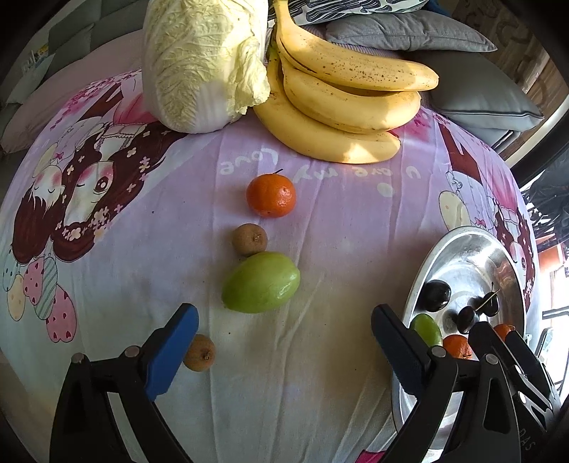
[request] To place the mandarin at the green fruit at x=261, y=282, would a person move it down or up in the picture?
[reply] Down
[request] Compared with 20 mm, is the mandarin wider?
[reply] Yes
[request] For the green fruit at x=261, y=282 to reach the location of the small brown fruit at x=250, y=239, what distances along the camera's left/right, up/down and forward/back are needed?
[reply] 10 mm to the left, 26 mm up, 17 mm forward
